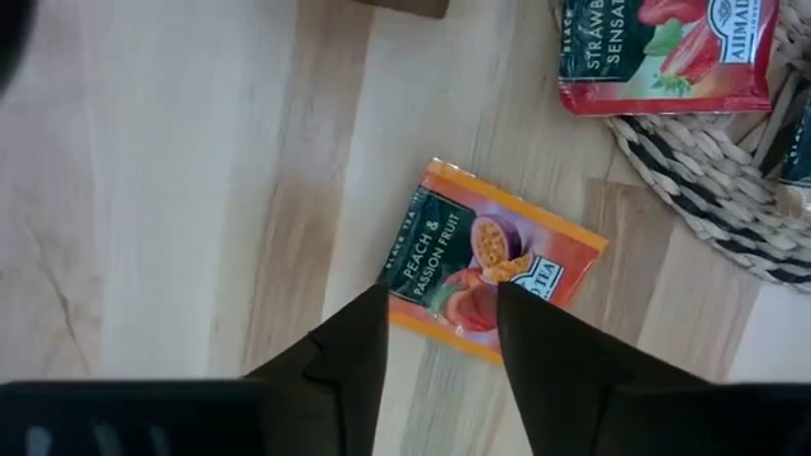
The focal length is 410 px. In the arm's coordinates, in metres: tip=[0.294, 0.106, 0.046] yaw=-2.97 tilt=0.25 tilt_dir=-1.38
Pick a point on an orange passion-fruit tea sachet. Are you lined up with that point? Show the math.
Orange passion-fruit tea sachet: pixel (477, 240)
Spot straight below the gripper: (435, 268)
Offset right in the image ~ 0.015 m
Offset up in the image ~ 0.012 m
Image right, in the arm's axes = (cos(yaw), sin(yaw)) = (cos(-2.97), sin(-2.97)) = (-0.985, -0.171)
Image up, in the arm's axes = (-sin(yaw), cos(yaw)) = (0.171, -0.985)
Move = offset right * image right + offset up * image up = 0.015 * (-0.985, -0.171) + 0.012 * (0.171, -0.985) = (-0.013, -0.014) m
Goal = tip + move = (0.294, 0.106) + (-0.013, -0.014) = (0.281, 0.092) m
Distance to move = sqrt((-0.013)**2 + (-0.014)**2) = 0.019 m
Lined up (within 0.02 m)? 0.019 < 0.02, so yes
